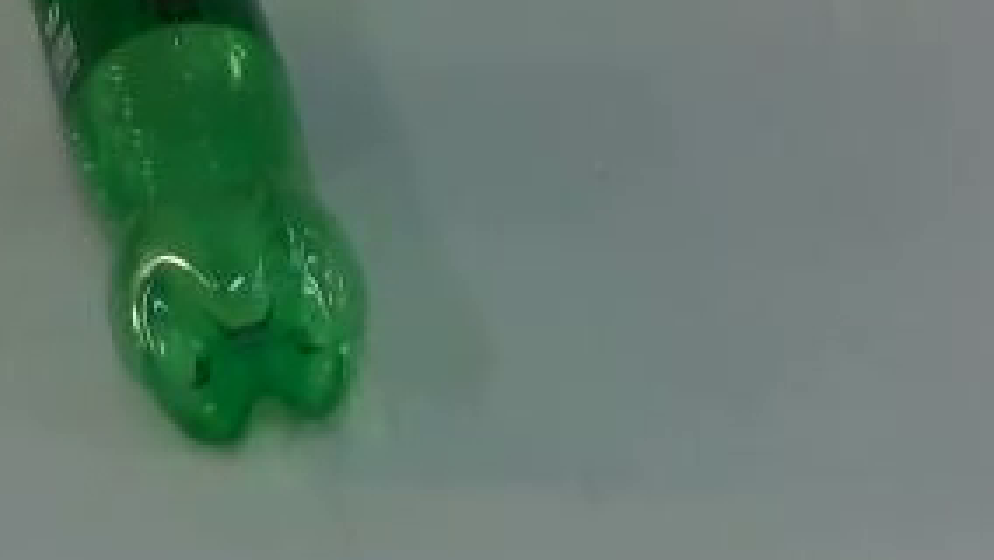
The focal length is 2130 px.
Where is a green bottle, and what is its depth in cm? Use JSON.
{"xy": [236, 292], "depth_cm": 48.7}
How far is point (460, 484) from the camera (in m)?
0.507
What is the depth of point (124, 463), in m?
0.518
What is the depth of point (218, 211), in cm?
49.9
